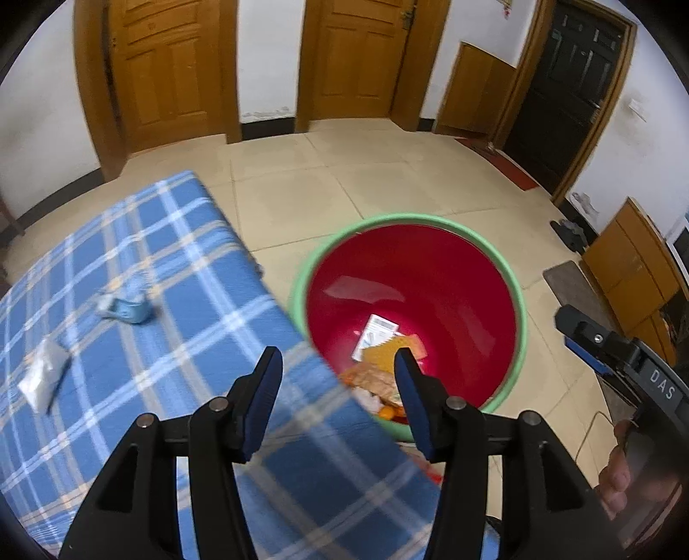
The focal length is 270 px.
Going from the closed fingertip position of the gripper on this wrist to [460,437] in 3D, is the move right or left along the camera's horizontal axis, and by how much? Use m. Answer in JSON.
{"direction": "right", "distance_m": 0.033}

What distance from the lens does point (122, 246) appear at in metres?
0.21

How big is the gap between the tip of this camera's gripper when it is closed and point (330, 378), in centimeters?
4.5

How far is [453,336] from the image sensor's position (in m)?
0.38

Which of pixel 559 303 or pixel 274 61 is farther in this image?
pixel 274 61

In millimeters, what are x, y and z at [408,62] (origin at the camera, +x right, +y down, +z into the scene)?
(517, -1716, 1463)

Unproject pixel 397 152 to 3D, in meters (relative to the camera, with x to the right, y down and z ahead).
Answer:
(0.366, -0.856, 1.542)

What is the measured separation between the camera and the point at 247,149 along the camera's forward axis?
1.38 m

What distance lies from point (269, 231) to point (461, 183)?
3.904 ft

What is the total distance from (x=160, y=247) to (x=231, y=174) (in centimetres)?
120.4

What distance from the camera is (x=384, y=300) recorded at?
447 millimetres

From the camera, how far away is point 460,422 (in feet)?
0.21

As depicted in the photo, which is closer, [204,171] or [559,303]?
[559,303]

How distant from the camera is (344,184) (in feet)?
4.08

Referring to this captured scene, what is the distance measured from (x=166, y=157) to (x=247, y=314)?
1755 millimetres

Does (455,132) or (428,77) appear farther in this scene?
(455,132)

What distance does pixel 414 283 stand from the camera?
0.39 metres

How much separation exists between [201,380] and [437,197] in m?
1.40

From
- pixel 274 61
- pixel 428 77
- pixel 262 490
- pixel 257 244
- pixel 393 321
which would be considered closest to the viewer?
pixel 262 490

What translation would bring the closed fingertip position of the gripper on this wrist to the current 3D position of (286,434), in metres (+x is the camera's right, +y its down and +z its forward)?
(-0.034, 0.057, 0.012)

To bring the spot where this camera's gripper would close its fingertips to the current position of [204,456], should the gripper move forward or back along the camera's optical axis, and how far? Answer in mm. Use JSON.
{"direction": "back", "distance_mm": 79}

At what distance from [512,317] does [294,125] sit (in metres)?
1.72

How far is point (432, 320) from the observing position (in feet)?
1.38

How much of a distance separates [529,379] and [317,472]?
0.95 meters

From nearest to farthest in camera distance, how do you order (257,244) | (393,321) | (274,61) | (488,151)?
1. (393,321)
2. (257,244)
3. (274,61)
4. (488,151)

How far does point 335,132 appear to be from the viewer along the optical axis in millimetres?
1609

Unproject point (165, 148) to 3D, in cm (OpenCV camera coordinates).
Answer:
(-122.6, -95.2, 136.8)
